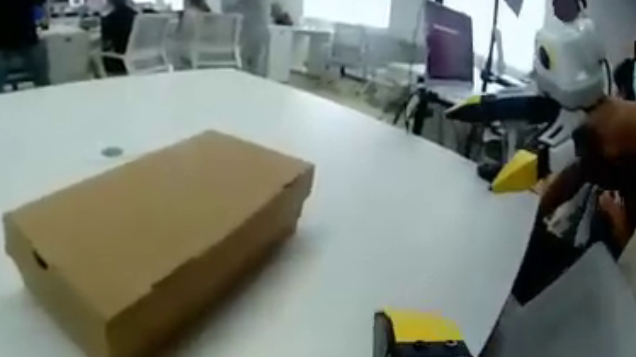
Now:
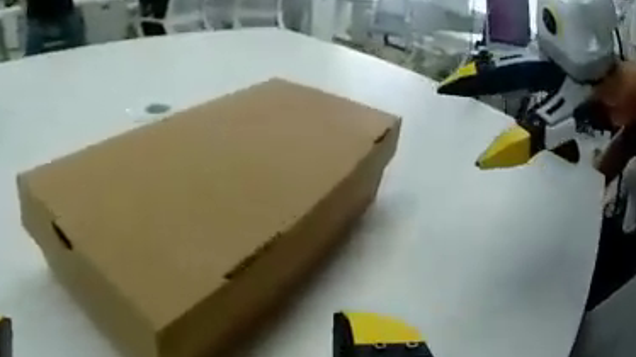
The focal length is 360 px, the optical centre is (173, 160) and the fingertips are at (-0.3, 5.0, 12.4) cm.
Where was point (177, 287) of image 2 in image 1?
[121, 293]
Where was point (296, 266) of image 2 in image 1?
[215, 282]
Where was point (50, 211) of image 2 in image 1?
[31, 242]
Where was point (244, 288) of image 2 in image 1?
[171, 295]
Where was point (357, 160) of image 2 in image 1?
[265, 203]
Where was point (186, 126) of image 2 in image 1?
[132, 176]
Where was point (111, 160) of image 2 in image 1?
[75, 204]
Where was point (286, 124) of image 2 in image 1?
[212, 174]
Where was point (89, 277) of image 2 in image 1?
[60, 289]
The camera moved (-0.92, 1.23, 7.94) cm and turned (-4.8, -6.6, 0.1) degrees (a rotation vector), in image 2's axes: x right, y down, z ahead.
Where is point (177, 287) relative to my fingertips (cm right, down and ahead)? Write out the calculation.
Same point in image 1: (121, 293)
Lens distortion: too large to triangulate
Estimated depth ~ 14.7 cm
Right of the camera ~ 0.2 cm
Down from the camera ~ 5.4 cm
Offset = (right, down, depth) - fingertips = (0.2, 5.4, 14.7) - (-0.3, 5.0, 12.4) = (0.5, 0.4, 2.3) cm
If I closed now, would that point be between the fingertips? no
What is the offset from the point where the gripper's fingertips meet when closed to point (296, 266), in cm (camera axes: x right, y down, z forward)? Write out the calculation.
Same point in image 1: (215, 282)
Lens distortion: too large to triangulate
Estimated depth ~ 22.1 cm
Right of the camera ~ 8.2 cm
Down from the camera ~ 7.0 cm
Offset = (right, down, depth) - fingertips = (8.2, 7.0, 22.1) - (-0.3, 5.0, 12.4) = (8.5, 2.0, 9.7) cm
If I closed now, would that point be between the fingertips? no
